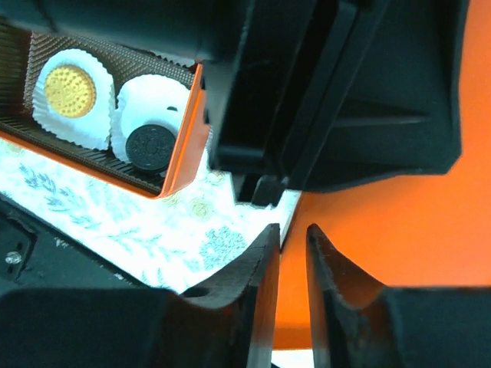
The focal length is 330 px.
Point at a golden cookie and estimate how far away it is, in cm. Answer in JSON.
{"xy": [70, 91], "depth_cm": 31.6}
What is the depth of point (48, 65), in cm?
32.0
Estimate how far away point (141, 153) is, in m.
0.305
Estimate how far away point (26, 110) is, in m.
0.335
